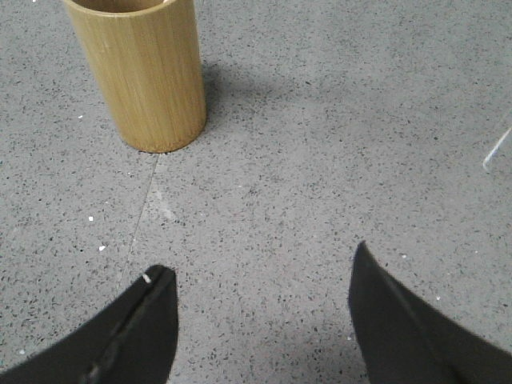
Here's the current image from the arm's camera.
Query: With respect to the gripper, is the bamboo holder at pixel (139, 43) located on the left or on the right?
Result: Left.
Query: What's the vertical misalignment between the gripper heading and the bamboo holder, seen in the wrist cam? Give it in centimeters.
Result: 6.5 cm up.
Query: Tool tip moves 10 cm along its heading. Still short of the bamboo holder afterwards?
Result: Yes.
